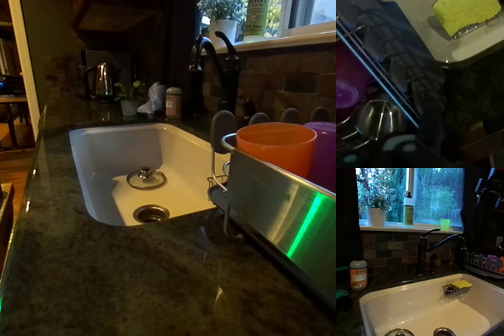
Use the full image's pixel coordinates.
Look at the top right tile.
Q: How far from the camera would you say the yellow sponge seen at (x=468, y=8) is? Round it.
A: about 61 centimeters
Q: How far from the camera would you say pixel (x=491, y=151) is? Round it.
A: about 62 centimeters
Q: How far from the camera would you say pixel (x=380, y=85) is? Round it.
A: about 54 centimeters
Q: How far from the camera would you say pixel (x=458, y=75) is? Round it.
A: about 63 centimeters
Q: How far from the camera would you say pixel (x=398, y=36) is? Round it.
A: about 56 centimeters
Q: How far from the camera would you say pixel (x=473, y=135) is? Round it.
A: about 68 centimeters
